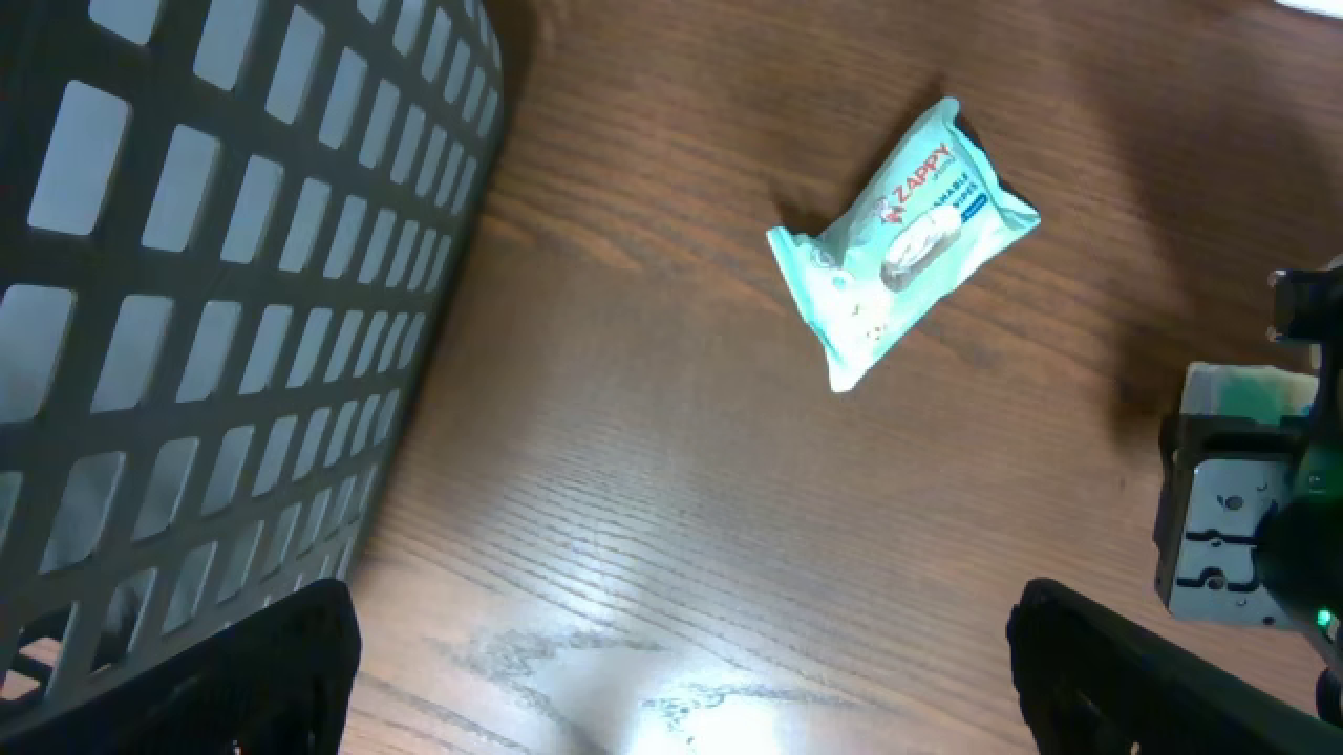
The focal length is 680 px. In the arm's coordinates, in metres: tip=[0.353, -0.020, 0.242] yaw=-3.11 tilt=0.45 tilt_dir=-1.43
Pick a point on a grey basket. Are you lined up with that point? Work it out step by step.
Grey basket: pixel (248, 139)
Going straight down, the gripper lands at: (700, 442)
Gap right in the picture ≈ -0.105 m
Gap up in the picture ≈ 0.088 m
Picture right, in the arm's axes = (cos(yaw), sin(yaw)) = (cos(-3.11), sin(-3.11)) = (-1.000, -0.032)
Picture up, in the arm's axes = (-sin(yaw), cos(yaw)) = (0.032, -1.000)
Move = gap right × picture right + gap up × picture up = -0.105 × (-1.000, -0.032) + 0.088 × (0.032, -1.000) = (0.108, -0.085) m
Goal = tip + move = (0.353, -0.020) + (0.108, -0.085) = (0.461, -0.105) m
Distance to move = √(0.108² + (-0.085)²) = 0.137 m
Lined up (within 0.02 m)? 0.137 ≥ 0.02, so no
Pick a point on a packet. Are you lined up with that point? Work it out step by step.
Packet: pixel (934, 219)
Going straight down, the gripper lands at: (700, 442)
Gap right in the picture ≈ 0.102 m
Gap up in the picture ≈ 0.104 m
Picture right, in the arm's axes = (cos(yaw), sin(yaw)) = (cos(-3.11), sin(-3.11)) = (-1.000, -0.032)
Picture up, in the arm's axes = (-sin(yaw), cos(yaw)) = (0.032, -1.000)
Move = gap right × picture right + gap up × picture up = 0.102 × (-1.000, -0.032) + 0.104 × (0.032, -1.000) = (-0.099, -0.107) m
Goal = tip + move = (0.353, -0.020) + (-0.099, -0.107) = (0.254, -0.127) m
Distance to move = √((-0.099)² + (-0.107)²) = 0.146 m
Lined up (within 0.02 m)? 0.146 ≥ 0.02, so no
